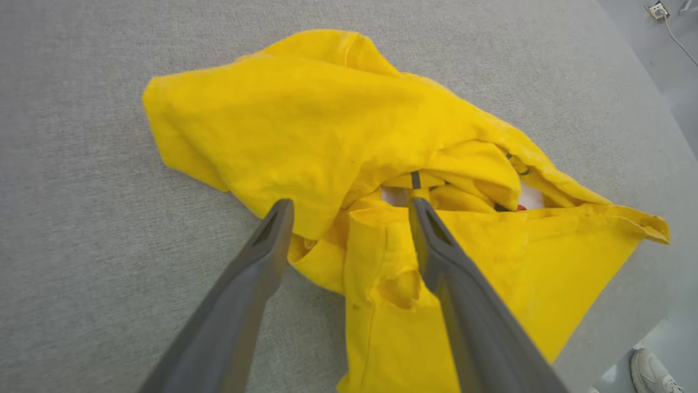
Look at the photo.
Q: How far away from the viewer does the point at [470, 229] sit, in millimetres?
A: That's 153 mm.
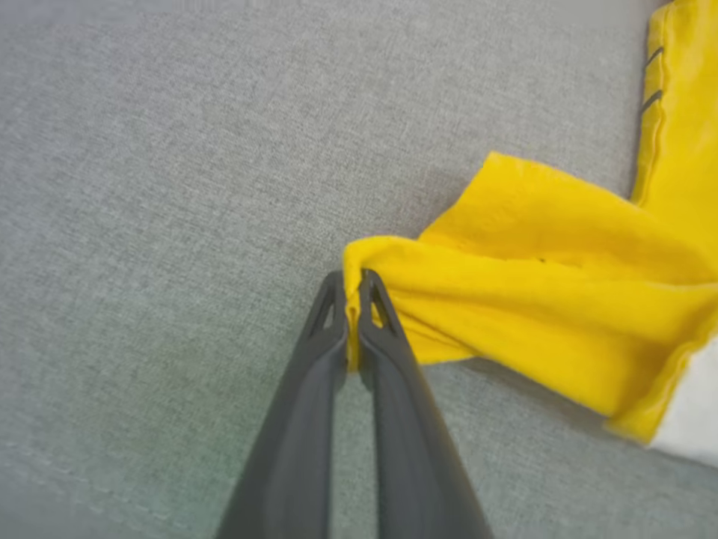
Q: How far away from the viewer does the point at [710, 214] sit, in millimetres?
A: That's 152 mm.
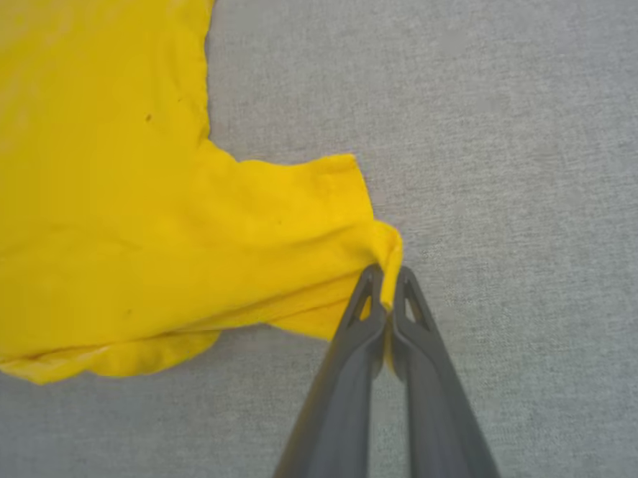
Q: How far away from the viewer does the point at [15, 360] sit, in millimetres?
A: That's 175 mm.
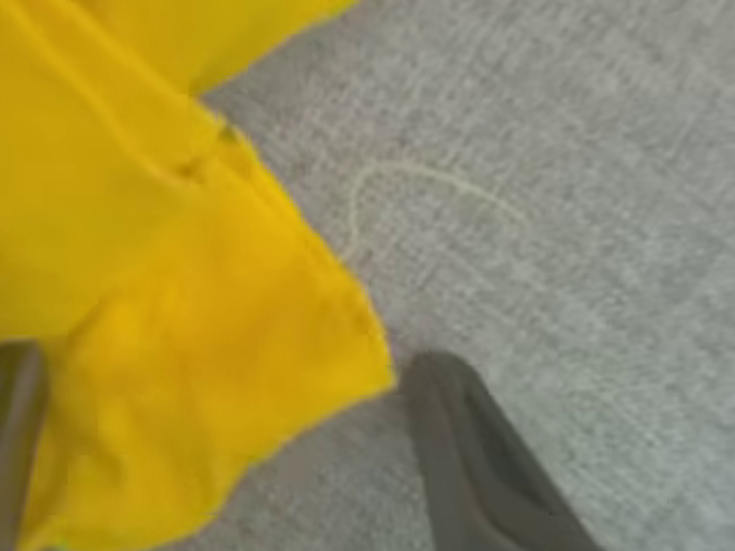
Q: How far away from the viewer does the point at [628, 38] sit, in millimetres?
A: That's 107 mm.
